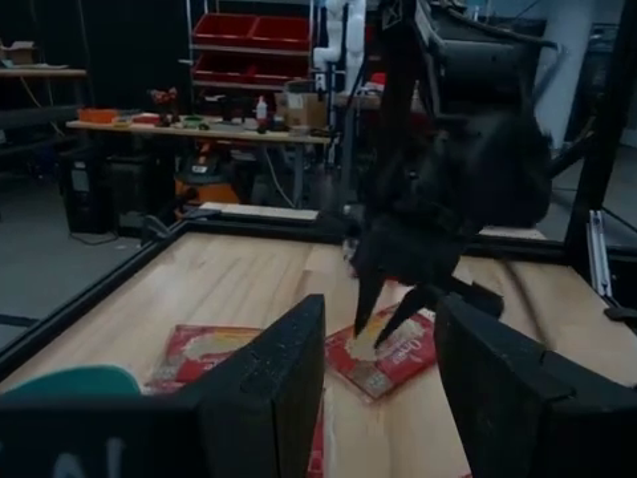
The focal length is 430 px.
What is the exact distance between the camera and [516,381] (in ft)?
0.208

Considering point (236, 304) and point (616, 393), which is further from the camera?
point (236, 304)

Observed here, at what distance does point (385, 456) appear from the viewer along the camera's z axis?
1.195 ft

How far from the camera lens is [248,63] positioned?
12.137ft

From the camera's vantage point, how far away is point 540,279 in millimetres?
692

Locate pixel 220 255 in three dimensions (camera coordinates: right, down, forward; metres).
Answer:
(-0.164, 0.028, 0.741)

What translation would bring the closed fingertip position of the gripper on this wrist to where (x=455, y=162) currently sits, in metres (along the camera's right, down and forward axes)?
(0.076, -0.072, 0.179)

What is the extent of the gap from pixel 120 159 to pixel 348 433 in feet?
9.915

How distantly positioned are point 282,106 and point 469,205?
9.965 ft

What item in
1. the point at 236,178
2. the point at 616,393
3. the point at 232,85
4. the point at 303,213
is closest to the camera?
the point at 616,393

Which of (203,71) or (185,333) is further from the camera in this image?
(203,71)

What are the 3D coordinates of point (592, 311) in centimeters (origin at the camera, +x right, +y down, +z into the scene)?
(40.1, 10.6, 59.9)

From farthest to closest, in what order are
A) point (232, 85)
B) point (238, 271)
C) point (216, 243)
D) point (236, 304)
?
point (232, 85), point (216, 243), point (238, 271), point (236, 304)

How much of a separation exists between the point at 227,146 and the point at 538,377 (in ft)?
11.181

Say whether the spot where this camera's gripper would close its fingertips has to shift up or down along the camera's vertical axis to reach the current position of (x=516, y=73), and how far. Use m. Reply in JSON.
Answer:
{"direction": "up", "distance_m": 0.152}

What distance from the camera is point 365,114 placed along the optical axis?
2.868 meters

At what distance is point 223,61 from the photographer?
371.3cm

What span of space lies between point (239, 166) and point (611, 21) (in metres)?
4.202

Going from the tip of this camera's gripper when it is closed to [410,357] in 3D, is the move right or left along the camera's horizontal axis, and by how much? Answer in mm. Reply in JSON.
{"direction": "right", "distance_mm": 88}

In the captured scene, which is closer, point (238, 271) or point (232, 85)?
point (238, 271)

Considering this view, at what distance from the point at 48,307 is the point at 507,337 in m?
2.527

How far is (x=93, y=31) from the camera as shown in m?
3.941

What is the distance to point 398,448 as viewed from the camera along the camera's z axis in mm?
372

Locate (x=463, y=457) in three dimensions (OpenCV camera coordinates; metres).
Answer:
(0.127, 0.191, 0.363)

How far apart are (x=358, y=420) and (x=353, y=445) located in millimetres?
30

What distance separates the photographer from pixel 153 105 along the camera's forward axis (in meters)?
3.203

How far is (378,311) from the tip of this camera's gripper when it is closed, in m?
0.483
